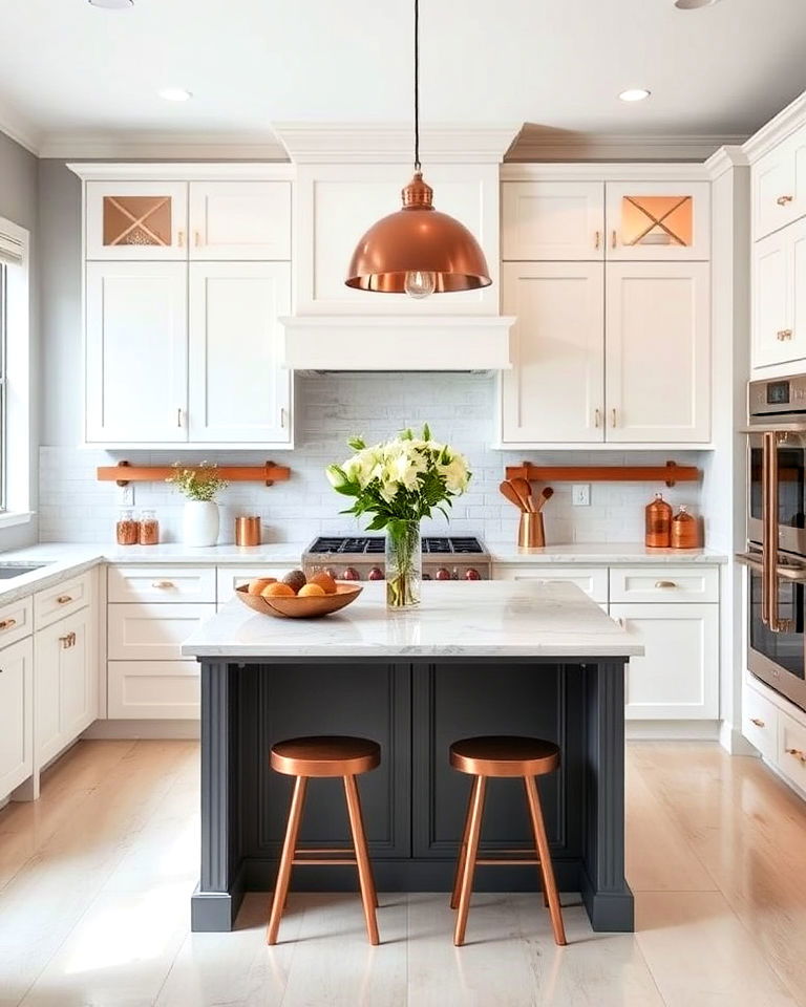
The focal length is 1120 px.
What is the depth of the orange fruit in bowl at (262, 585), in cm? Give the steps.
Endpoints: (250, 594), (269, 577)
True span ≈ 7.8 cm
Span in the image = √((269 − 250)² + (594 − 577)²) = 25 px
Depth = focal length × true span ÷ span in the image = 1120 × 7.8 ÷ 25 = 349.4 cm
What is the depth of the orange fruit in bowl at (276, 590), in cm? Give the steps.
Endpoints: (261, 592), (295, 591)
True span ≈ 10.0 cm
Span in the image = √((295 − 261)² + (592 − 591)²) = 34 px
Depth = focal length × true span ÷ span in the image = 1120 × 10.0 ÷ 34 = 329.4 cm
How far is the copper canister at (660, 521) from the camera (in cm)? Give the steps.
Endpoints: (659, 493), (659, 549)
True span ≈ 26.9 cm
Span in the image = 549 − 493 = 56 px
Depth = focal length × true span ÷ span in the image = 1120 × 26.9 ÷ 56 = 538.0 cm
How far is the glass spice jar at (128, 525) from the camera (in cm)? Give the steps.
Endpoints: (127, 508), (127, 546)
True span ≈ 18.7 cm
Span in the image = 546 − 508 = 38 px
Depth = focal length × true span ÷ span in the image = 1120 × 18.7 ÷ 38 = 551.2 cm
